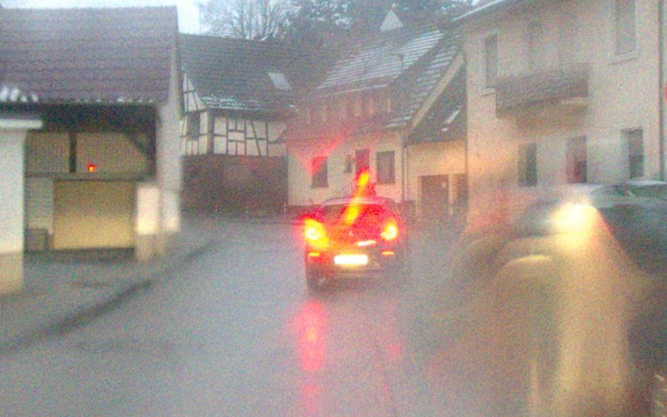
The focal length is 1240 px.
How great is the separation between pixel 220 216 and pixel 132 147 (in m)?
31.0

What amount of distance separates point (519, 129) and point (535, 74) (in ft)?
10.4

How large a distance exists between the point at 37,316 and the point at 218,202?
152ft

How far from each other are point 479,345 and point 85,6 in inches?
793

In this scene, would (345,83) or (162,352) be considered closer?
(162,352)

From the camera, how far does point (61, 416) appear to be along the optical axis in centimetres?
850

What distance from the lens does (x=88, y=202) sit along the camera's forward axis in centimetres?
3236

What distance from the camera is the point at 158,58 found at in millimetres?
29053

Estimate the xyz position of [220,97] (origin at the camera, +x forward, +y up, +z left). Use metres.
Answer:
(62.66, 5.34, 5.68)

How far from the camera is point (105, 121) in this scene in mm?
32523

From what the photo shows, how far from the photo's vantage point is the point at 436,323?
14.8 meters

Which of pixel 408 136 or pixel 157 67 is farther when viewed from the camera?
pixel 408 136

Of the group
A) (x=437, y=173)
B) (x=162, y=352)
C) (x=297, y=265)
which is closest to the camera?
(x=162, y=352)

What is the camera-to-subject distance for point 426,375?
10.6 metres

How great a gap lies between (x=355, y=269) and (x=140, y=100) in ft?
33.5

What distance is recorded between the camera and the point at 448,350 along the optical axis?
39.8 ft

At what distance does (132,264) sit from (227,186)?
34924 mm

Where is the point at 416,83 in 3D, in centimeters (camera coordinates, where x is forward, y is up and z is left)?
(5496, 530, -366)

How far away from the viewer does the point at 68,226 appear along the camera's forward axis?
1274 inches

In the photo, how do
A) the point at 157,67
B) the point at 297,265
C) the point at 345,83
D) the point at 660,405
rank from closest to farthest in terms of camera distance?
the point at 660,405 < the point at 297,265 < the point at 157,67 < the point at 345,83

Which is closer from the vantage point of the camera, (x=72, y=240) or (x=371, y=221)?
(x=371, y=221)

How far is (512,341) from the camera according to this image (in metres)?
12.9

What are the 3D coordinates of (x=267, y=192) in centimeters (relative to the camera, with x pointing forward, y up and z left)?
(6366, 79, 342)
